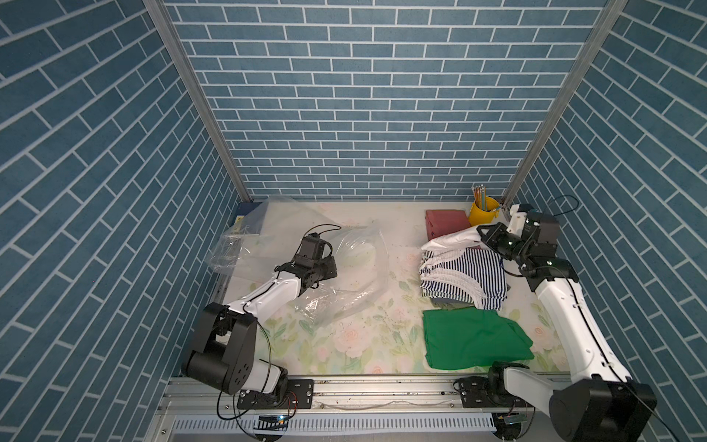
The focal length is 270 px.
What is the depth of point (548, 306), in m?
0.512
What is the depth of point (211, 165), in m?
0.994
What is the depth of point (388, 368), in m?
0.798
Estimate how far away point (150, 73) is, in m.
0.713
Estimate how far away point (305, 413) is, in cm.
73.5
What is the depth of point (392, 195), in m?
1.247
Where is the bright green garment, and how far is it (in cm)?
(458, 337), 84.9 cm
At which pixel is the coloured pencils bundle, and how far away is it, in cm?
(479, 191), 104.3 cm
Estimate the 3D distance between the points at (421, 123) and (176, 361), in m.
1.094
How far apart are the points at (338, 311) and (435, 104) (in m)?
0.771
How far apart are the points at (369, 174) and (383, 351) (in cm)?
68.6
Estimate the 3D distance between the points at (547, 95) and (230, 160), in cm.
116.4
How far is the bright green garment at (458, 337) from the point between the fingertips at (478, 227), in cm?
35.1
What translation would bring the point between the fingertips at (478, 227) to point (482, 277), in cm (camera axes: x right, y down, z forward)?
6.1, 16.8, 11.5
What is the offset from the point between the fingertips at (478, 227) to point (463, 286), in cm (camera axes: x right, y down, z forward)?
-0.8, 19.5, 10.0
